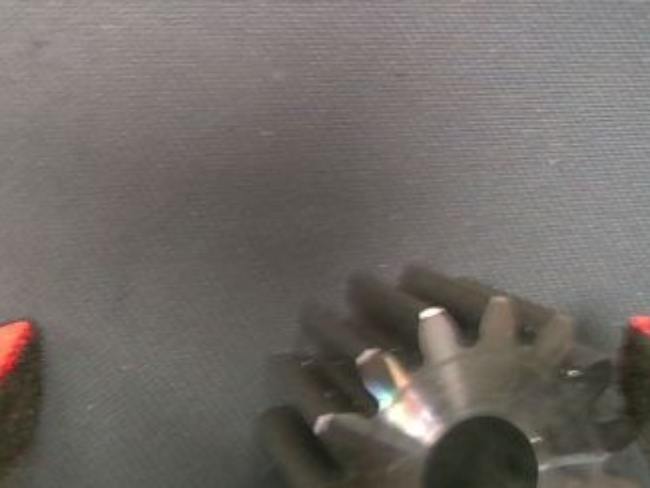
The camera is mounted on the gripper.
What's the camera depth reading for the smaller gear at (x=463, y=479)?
8.9 cm.
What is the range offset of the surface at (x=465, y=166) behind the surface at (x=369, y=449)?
2.9 cm.
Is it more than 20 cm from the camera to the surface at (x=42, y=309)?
No.
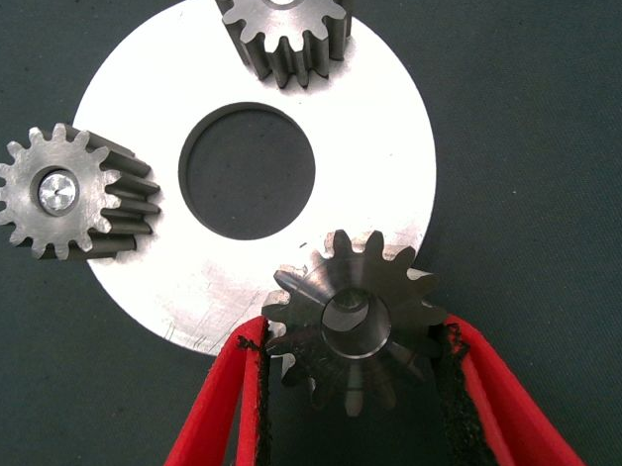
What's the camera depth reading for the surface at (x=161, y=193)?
14.4 cm.
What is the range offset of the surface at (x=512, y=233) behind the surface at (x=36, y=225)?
2.5 cm.
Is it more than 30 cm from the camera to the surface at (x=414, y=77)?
No.
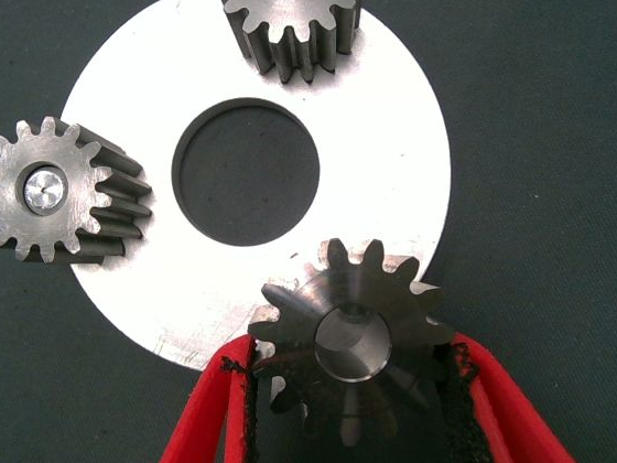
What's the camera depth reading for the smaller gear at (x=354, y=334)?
9.0 cm.
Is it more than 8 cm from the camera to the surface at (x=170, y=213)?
Yes.
